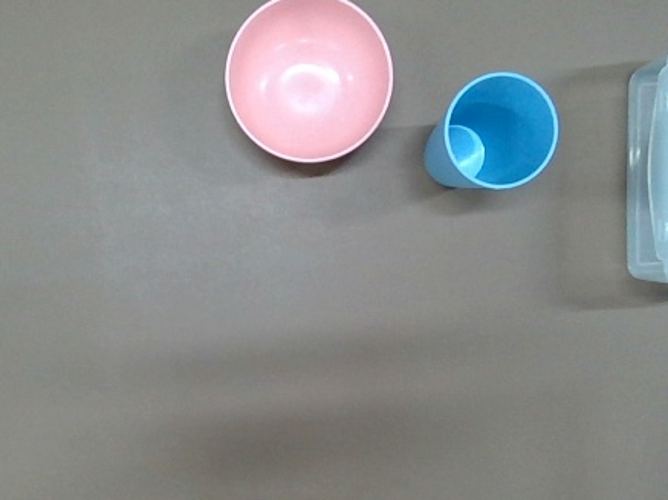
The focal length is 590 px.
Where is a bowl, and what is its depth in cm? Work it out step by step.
Location: (308, 68)
Edges: (249, 17), (369, 137)
Span in the image = √((369 − 249)² + (137 − 17)²) = 170 px
Real span ≈ 13.6 cm
Distance = focal length × real span / span in the image = 590 × 13.6 / 170 = 47.2 cm
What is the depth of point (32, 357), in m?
0.544
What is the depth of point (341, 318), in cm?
54.1
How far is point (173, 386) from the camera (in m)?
0.546
